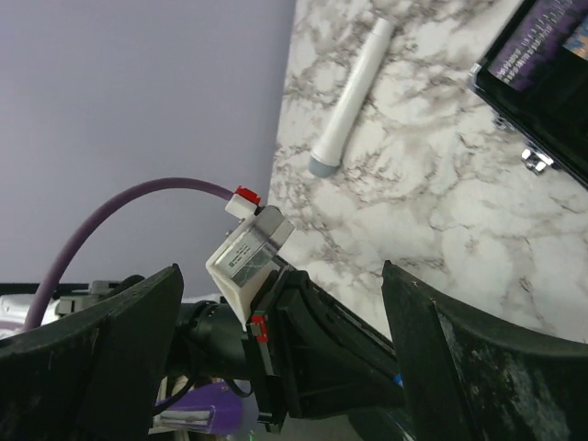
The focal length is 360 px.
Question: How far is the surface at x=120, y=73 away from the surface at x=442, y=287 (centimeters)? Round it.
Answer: About 72 centimeters, straight-line.

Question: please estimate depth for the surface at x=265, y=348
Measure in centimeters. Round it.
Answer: That's 23 centimeters.

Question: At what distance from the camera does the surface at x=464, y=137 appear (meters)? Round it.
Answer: About 0.36 meters.

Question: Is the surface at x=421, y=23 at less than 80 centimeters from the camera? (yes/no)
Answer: yes

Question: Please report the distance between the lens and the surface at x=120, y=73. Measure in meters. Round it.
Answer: Approximately 0.72 meters.

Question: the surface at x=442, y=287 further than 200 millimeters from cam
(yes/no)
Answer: yes

